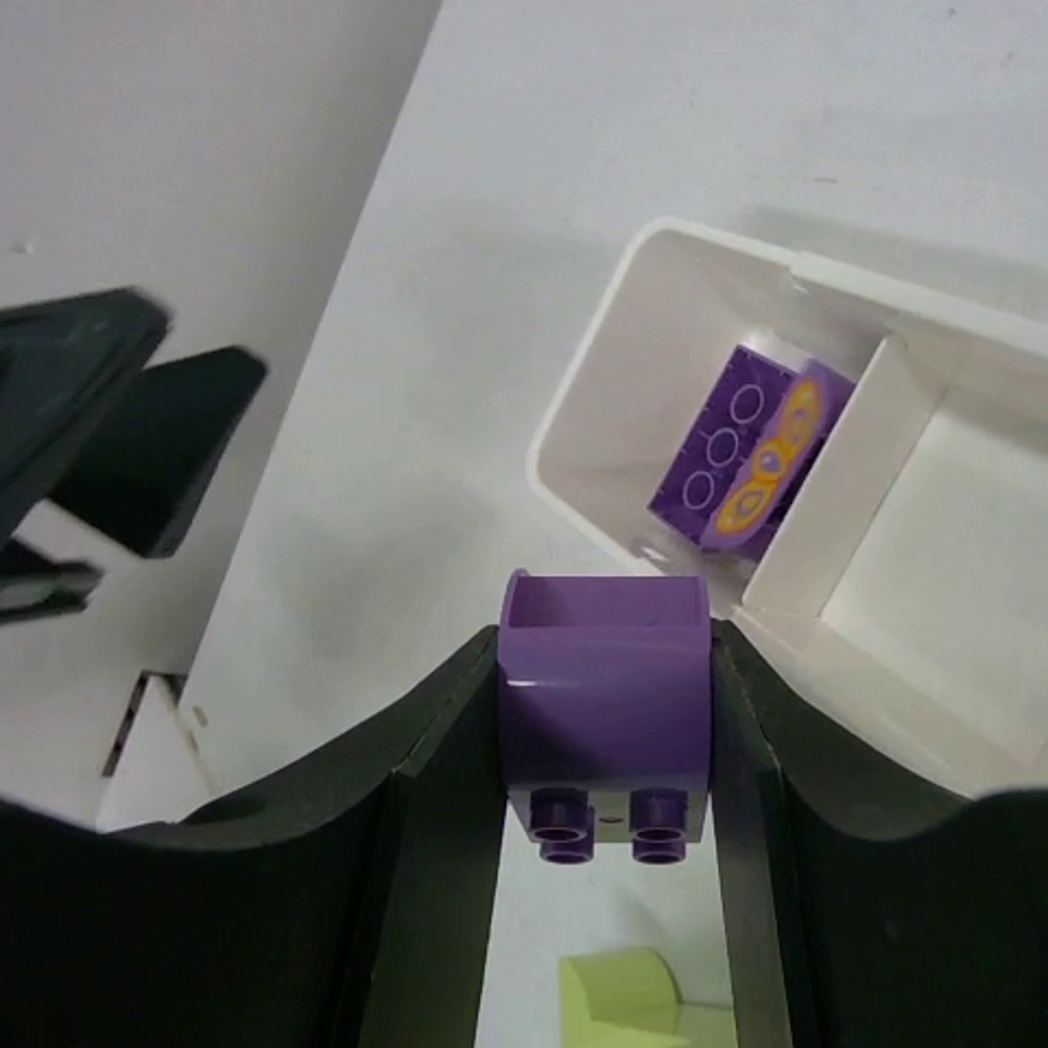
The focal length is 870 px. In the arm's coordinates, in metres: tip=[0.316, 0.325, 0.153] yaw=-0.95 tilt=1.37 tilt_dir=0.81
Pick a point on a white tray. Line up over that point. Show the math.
White tray: pixel (1046, 566)
Where the gripper would land: (611, 641)
Offset right in the picture ≈ 0.038 m
Offset up in the picture ≈ 0.036 m
Picture right, in the arm's axes = (cos(yaw), sin(yaw)) = (cos(-0.95), sin(-0.95)) = (0.582, -0.813)
Picture up, in the arm's axes = (-sin(yaw), cos(yaw)) = (0.813, 0.582)
Move = offset right * picture right + offset up * picture up = 0.038 * (0.582, -0.813) + 0.036 * (0.813, 0.582) = (0.051, -0.010) m
New position = tip + move = (0.316, 0.325) + (0.051, -0.010) = (0.367, 0.315) m
Length of the move = sqrt(0.051^2 + (-0.010)^2) = 0.052 m
Lined up to begin with (within 0.02 m)? 0.052 >= 0.02, so no
